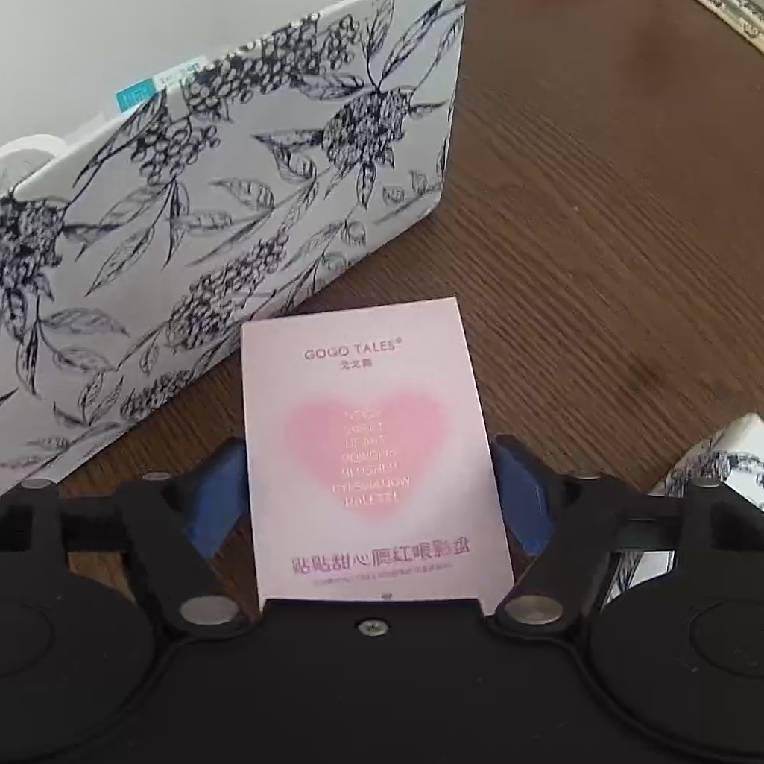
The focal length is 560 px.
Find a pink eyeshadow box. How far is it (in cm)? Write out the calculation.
Location: (371, 458)
Opposite edges: (248, 476), (490, 453)
Apparent size = √((490 − 248)² + (476 − 453)²) = 243 px
Real size ≈ 5.6 cm
Distance from the camera = focal length × real size / apparent size = 560 × 5.6 / 243 = 12.9 cm
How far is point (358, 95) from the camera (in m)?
0.126
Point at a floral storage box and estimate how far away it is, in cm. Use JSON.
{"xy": [170, 212], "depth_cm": 11.2}
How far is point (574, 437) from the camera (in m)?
0.164
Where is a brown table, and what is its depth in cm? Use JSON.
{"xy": [639, 212], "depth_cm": 20.6}
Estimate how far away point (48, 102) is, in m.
0.209
